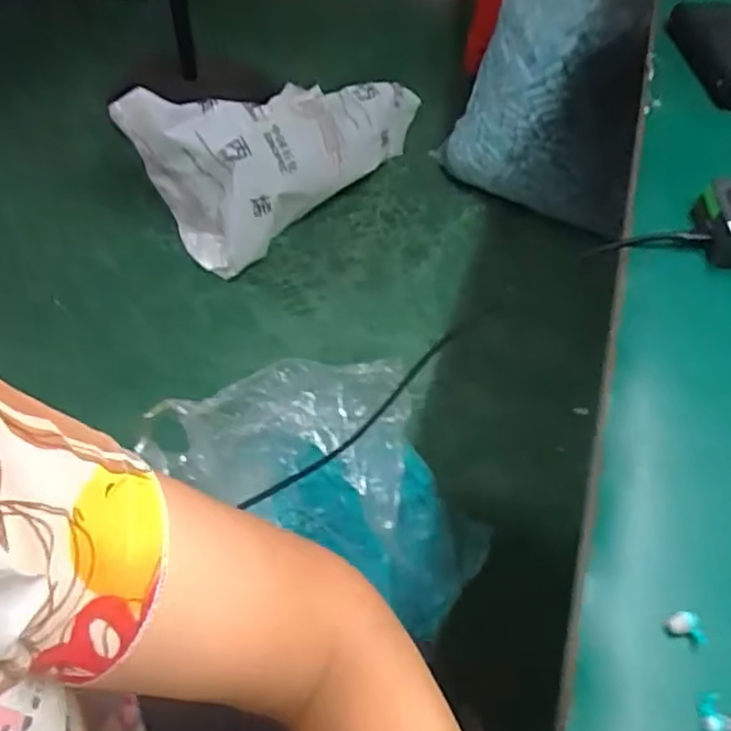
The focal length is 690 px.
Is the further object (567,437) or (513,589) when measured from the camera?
(567,437)

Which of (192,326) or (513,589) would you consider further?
(192,326)

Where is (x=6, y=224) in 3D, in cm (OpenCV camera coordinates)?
(-85.1, -33.5, 163.1)

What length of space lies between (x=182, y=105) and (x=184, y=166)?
0.387ft

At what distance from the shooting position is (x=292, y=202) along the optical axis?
1.39 m

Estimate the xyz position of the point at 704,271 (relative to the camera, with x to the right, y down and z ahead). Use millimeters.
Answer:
(264, -73, 538)

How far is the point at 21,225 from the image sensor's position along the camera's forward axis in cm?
163.2

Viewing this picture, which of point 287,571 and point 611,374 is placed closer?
point 287,571

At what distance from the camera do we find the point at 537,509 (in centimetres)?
117.7

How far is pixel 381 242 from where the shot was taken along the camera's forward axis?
155.7 cm

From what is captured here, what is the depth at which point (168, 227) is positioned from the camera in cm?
152.1

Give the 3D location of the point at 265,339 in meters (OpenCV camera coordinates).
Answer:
(-0.205, -0.053, 1.417)

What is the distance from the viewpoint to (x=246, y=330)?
1451 mm

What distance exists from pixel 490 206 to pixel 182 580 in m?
1.48

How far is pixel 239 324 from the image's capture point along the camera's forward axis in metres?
1.46

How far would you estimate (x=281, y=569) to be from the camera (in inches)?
11.32

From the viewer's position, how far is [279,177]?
4.467 feet

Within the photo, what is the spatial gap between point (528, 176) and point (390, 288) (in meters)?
0.41

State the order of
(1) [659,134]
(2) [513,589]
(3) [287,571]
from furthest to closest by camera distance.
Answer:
(2) [513,589] → (1) [659,134] → (3) [287,571]

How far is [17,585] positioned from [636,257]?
490 mm

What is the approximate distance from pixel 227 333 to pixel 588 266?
0.80 meters

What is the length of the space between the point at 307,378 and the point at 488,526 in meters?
0.54

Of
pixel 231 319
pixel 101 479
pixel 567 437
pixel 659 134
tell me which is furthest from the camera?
pixel 231 319
